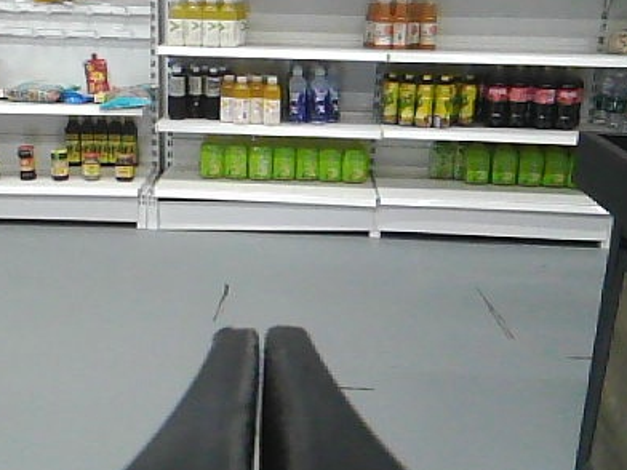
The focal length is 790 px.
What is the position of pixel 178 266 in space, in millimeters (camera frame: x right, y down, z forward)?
(-466, 108, 2713)

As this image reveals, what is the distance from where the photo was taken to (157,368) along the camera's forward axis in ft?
6.696

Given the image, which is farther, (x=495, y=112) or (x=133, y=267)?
(x=495, y=112)

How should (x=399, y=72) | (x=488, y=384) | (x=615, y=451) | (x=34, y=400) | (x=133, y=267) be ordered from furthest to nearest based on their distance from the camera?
(x=399, y=72)
(x=133, y=267)
(x=488, y=384)
(x=34, y=400)
(x=615, y=451)

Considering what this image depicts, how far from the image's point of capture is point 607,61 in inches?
117.01

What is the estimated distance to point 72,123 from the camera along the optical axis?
321.3 centimetres

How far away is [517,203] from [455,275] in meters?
0.504

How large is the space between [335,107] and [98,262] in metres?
1.099

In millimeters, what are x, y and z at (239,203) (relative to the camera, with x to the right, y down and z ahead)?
(-288, -120, 3041)

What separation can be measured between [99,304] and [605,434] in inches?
58.06

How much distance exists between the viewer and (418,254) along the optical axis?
9.635 ft

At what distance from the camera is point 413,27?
3042 mm

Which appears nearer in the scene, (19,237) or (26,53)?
(19,237)

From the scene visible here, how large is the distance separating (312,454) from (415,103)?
3066mm

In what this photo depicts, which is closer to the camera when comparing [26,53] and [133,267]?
[133,267]

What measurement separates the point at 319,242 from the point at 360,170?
0.382 meters

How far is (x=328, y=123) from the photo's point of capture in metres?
3.086

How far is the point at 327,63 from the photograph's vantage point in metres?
3.181

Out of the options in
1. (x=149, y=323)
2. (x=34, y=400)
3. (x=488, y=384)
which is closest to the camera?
(x=34, y=400)

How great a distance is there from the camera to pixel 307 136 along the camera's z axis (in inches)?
124.95

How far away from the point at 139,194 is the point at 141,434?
1.419 meters

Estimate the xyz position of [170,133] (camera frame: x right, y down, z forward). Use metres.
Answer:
(-0.608, -0.430, 3.309)

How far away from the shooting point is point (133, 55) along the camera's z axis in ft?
10.584
